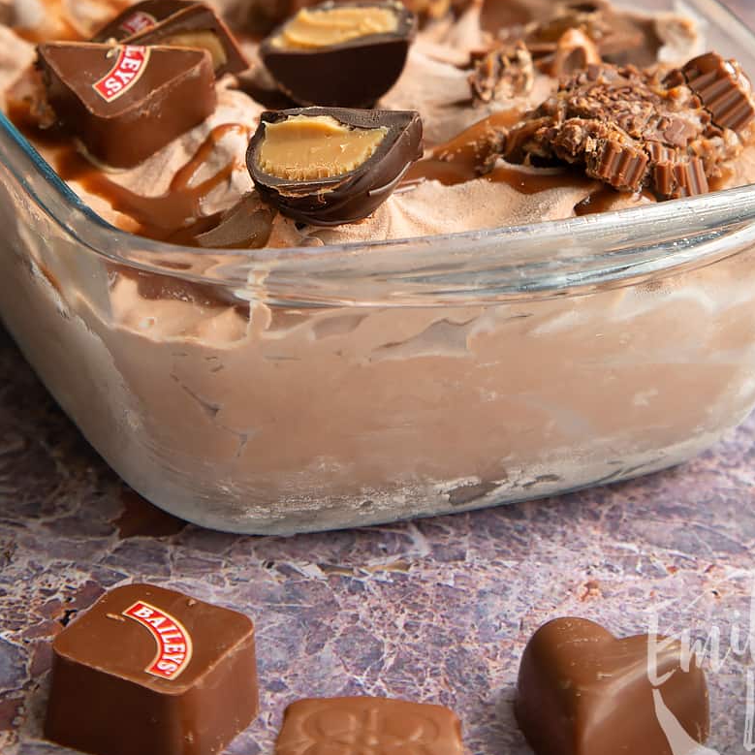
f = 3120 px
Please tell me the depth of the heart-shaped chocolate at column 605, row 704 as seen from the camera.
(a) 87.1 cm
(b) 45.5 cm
b
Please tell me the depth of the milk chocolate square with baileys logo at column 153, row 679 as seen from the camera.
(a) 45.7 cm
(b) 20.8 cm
a
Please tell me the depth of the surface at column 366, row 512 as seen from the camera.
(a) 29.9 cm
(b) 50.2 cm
b
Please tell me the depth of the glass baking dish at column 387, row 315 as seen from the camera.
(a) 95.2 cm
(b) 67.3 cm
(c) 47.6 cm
c
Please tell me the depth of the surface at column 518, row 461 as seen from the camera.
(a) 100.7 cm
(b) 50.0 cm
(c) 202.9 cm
b
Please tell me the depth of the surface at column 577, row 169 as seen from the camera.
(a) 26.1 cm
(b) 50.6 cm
b
